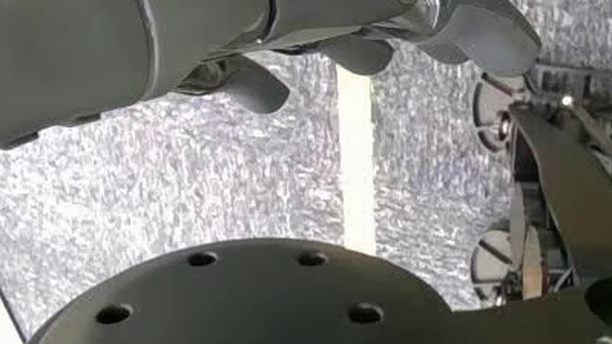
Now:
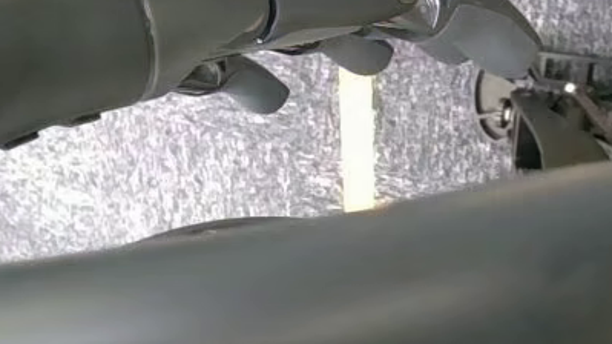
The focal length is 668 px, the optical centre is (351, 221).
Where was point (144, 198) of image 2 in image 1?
[145, 212]
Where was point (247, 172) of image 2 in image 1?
[247, 186]
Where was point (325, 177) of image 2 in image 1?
[325, 190]
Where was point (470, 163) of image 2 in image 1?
[468, 175]
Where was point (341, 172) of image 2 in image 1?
[340, 185]
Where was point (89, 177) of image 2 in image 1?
[90, 191]
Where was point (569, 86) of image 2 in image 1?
[566, 99]
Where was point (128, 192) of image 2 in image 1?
[128, 206]
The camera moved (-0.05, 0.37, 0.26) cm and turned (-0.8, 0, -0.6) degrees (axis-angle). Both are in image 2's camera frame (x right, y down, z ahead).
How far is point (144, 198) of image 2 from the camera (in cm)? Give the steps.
In image 1: (145, 212)
Lens distortion: small
Without the rotation = (145, 212) rotated by (0.8, 0, 0.6) degrees = (145, 201)
Shift in y = 201 - 198 = 3 px, too small to triangulate
Estimated depth: about 111.2 cm
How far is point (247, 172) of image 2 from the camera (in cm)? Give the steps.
In image 1: (247, 186)
Lens distortion: small
Without the rotation = (247, 186) rotated by (0.8, 0, 0.6) degrees = (247, 176)
Shift in y = 176 - 172 = 4 px, too small to triangulate
Estimated depth: about 95.2 cm
